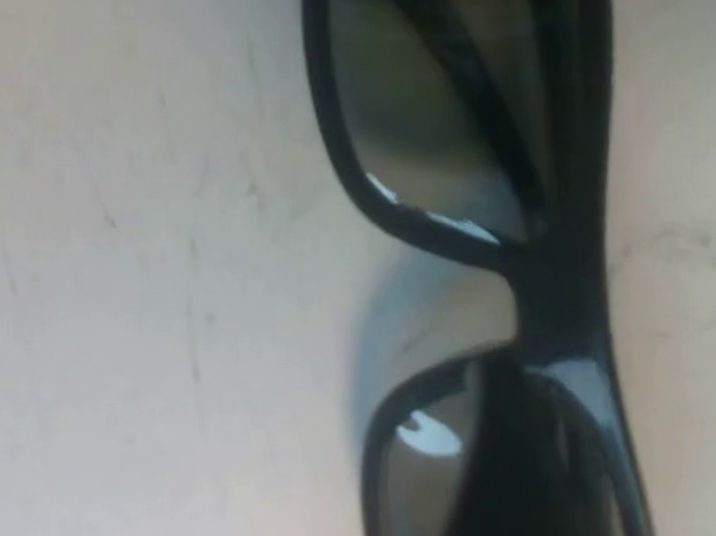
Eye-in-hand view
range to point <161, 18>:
18 centimeters.
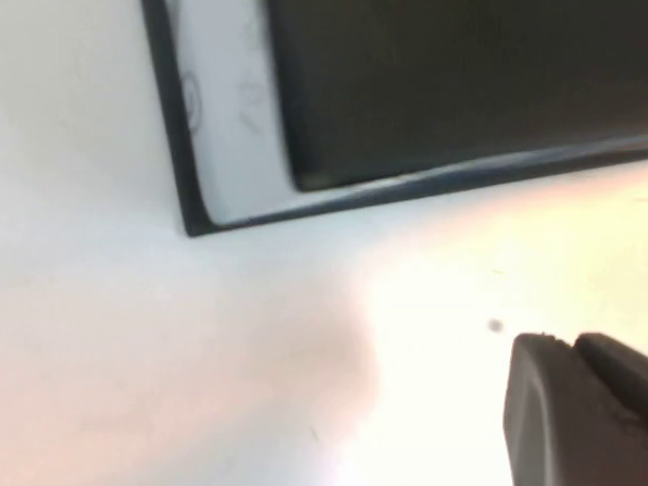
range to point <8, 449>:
11 centimeters.
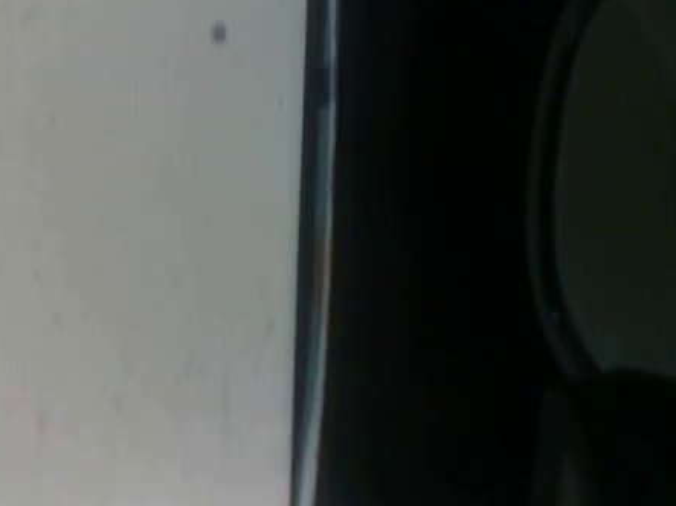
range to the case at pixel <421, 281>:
17 centimeters.
